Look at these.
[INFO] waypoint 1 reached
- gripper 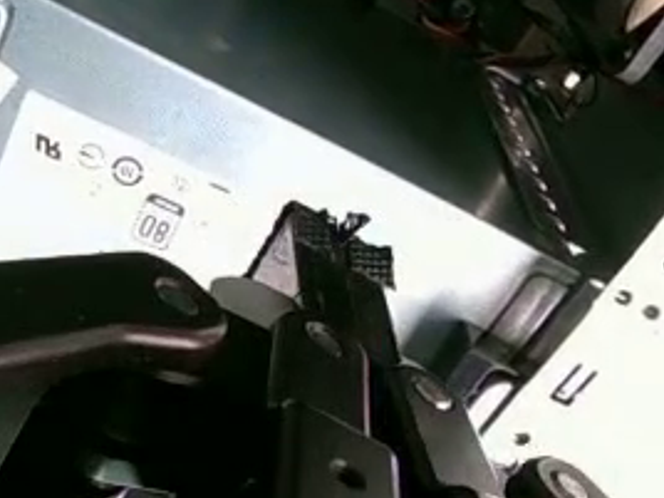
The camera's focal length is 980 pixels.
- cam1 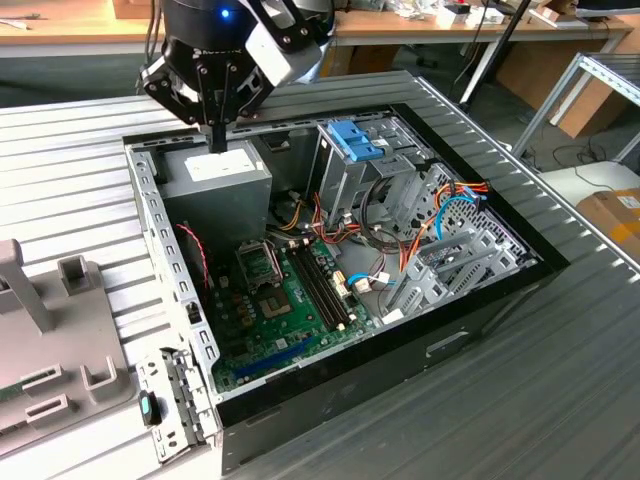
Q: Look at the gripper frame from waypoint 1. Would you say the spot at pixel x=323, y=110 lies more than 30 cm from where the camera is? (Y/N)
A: N
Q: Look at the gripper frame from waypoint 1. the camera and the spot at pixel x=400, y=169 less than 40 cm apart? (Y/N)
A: Y
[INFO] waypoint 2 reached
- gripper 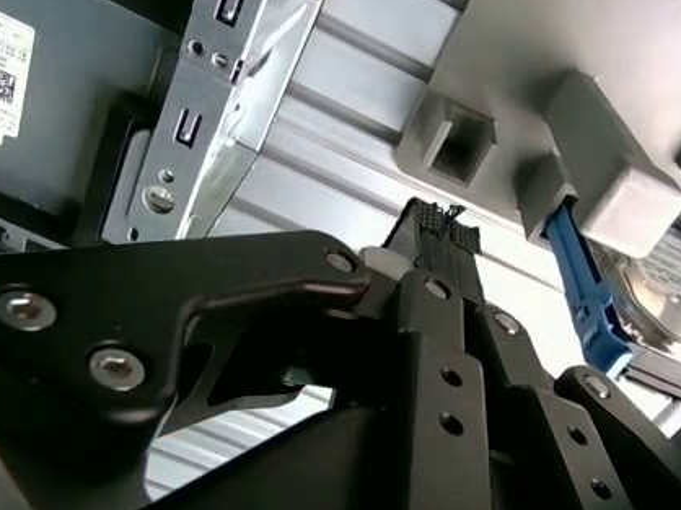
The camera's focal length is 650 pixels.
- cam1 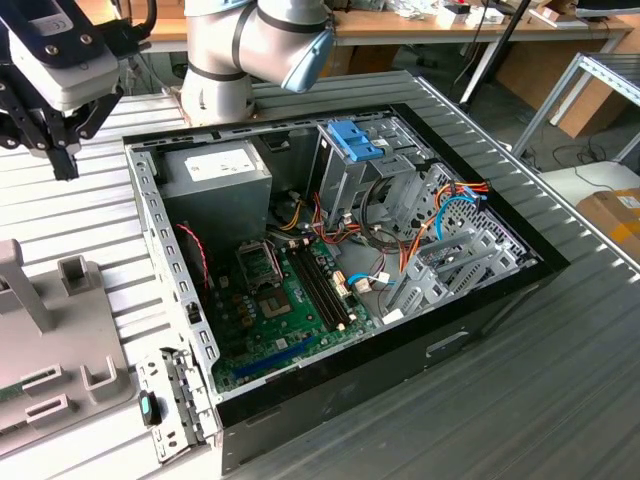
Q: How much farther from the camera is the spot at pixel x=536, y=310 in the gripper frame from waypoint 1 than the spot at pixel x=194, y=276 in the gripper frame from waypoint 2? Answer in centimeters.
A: 12.7 cm
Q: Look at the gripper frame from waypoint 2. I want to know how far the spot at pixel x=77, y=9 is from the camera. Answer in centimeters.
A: 19.4 cm
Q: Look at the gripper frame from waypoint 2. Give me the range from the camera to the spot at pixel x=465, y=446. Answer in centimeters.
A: 7.9 cm
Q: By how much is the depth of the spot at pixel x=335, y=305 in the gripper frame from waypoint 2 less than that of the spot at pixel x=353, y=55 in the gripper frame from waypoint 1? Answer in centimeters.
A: 16.1 cm
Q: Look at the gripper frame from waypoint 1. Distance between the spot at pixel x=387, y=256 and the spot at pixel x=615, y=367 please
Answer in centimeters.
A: 7.7 cm
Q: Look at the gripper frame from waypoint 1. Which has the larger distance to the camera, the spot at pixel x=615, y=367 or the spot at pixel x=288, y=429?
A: The spot at pixel x=615, y=367
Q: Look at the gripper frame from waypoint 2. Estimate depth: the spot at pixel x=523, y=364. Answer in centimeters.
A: 11.4 cm
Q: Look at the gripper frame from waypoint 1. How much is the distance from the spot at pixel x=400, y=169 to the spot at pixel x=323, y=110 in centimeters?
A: 2.2 cm
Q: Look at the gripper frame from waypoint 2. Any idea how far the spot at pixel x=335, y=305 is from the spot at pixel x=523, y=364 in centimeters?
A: 3.6 cm
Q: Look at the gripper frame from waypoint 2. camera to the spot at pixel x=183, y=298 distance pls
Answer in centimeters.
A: 8.8 cm
